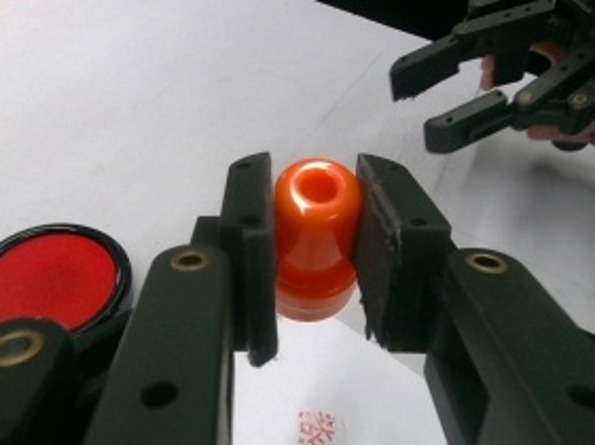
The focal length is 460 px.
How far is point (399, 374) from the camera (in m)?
0.209
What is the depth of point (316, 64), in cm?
38.6
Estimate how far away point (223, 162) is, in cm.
28.7
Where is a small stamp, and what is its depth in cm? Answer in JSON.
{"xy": [316, 238], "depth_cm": 10.0}
